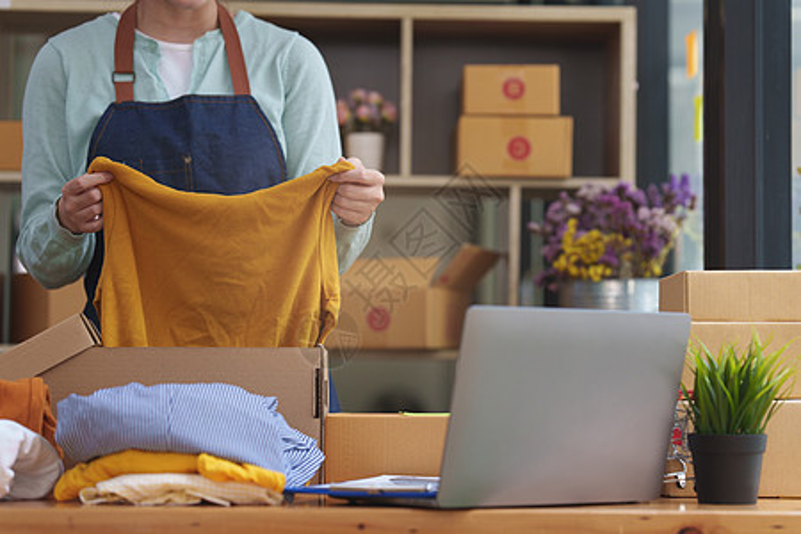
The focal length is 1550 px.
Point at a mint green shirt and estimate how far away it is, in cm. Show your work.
Pixel: (91, 93)
Edges: (24, 153), (330, 82)
Size in the image = sqrt((330 - 24)**2 + (153 - 82)**2) = 314 px
Actual size ~ 44.5 cm
Depth = focal length * actual size / size in the image = 1550 * 44.5 / 314 = 219.7 cm
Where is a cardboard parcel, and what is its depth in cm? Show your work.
Pixel: (408, 301)
Edges: (326, 340), (497, 258)
Size in the image = sqrt((497 - 326)**2 + (340 - 258)**2) = 190 px
Actual size ~ 42.9 cm
Depth = focal length * actual size / size in the image = 1550 * 42.9 / 190 = 350.0 cm
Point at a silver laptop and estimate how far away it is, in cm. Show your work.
Pixel: (552, 410)
Edges: (307, 492), (684, 353)
Size in the image = sqrt((684 - 307)**2 + (492 - 353)**2) = 402 px
Actual size ~ 39.6 cm
Depth = focal length * actual size / size in the image = 1550 * 39.6 / 402 = 152.7 cm
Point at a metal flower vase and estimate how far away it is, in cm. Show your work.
Pixel: (611, 294)
Edges: (559, 294), (657, 294)
Size in the image = 657 - 559 = 98 px
Actual size ~ 20.0 cm
Depth = focal length * actual size / size in the image = 1550 * 20.0 / 98 = 316.3 cm
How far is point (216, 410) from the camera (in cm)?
155.4
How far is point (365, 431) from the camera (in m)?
1.74
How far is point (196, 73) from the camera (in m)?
2.22
